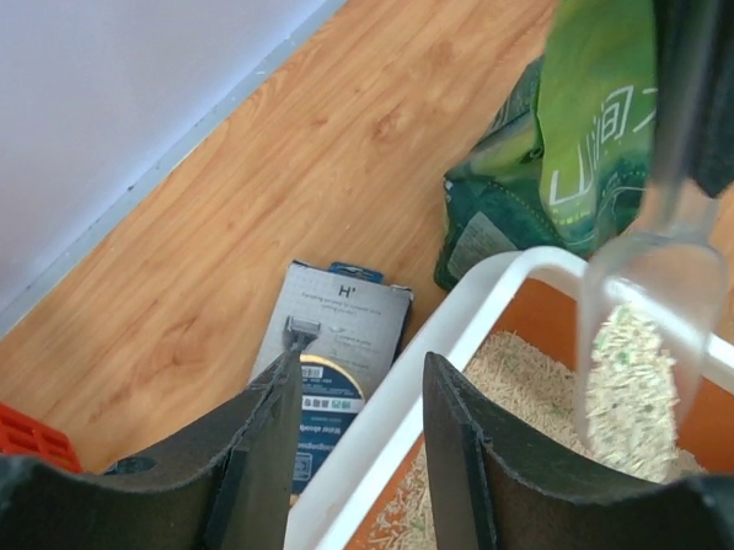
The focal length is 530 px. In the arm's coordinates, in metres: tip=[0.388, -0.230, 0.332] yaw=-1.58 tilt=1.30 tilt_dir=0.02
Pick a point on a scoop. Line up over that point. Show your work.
Scoop: at (654, 271)
Where the gripper would land: (393, 442)
Error right in the image: about 0.117 m
Error up in the image: about 0.058 m
Image right, in the arm's axes = (cos(yaw), sin(yaw)) = (cos(-1.58), sin(-1.58)) = (-0.009, -1.000)
Image up, in the arm's axes = (-sin(yaw), cos(yaw)) = (1.000, -0.009)
Move = error right * image right + error up * image up = 0.117 * (-0.009, -1.000) + 0.058 * (1.000, -0.009) = (0.057, -0.118) m
New position = tip + move = (0.388, -0.230) + (0.057, -0.118) = (0.445, -0.348) m
Distance to move = sqrt(0.057^2 + (-0.118)^2) = 0.131 m
Lined up before the move (within 0.02 m)? 0.131 >= 0.02, so no
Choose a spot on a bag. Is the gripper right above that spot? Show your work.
Bag: at (546, 183)
Where the gripper would land: (393, 442)
Error right in the image: about 0.094 m
Error up in the image: about 0.145 m
Image right, in the arm's axes = (cos(yaw), sin(yaw)) = (cos(-1.58), sin(-1.58)) = (-0.009, -1.000)
Image up, in the arm's axes = (-sin(yaw), cos(yaw)) = (1.000, -0.009)
Move = error right * image right + error up * image up = 0.094 * (-0.009, -1.000) + 0.145 * (1.000, -0.009) = (0.144, -0.095) m
New position = tip + move = (0.388, -0.230) + (0.144, -0.095) = (0.532, -0.325) m
Distance to move = sqrt(0.144^2 + (-0.095)^2) = 0.173 m
Lined up (within 0.02 m)? 0.173 >= 0.02, so no
